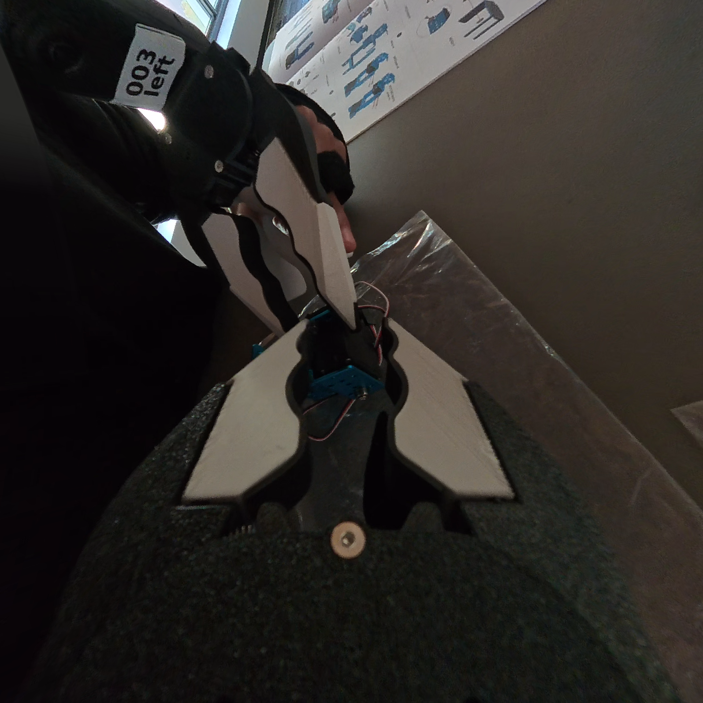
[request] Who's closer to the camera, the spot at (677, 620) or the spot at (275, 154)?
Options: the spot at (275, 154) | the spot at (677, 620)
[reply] the spot at (677, 620)
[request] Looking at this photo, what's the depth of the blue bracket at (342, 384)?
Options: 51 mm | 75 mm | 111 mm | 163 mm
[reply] 163 mm
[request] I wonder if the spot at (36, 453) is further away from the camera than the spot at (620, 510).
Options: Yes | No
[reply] Yes
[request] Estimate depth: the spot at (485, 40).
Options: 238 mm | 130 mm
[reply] 238 mm
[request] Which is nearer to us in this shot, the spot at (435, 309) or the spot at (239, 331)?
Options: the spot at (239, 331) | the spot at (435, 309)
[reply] the spot at (435, 309)
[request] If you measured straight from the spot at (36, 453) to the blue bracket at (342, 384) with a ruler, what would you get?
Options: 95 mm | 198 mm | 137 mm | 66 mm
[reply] 198 mm
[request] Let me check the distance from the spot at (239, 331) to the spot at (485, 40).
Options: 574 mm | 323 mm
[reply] 323 mm
